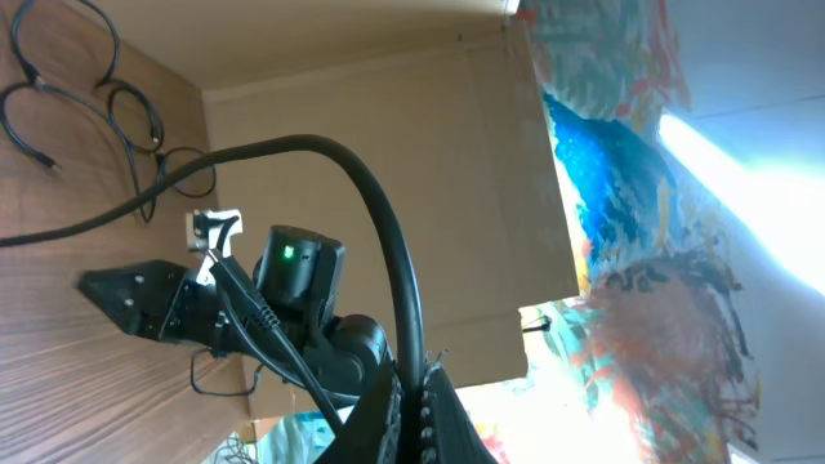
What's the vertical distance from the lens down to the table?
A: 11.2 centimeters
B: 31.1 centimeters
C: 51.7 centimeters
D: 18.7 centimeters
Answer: C
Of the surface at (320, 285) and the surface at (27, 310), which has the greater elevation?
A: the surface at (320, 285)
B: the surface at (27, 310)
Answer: A
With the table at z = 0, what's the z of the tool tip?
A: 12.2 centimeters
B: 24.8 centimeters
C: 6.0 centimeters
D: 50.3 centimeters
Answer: D
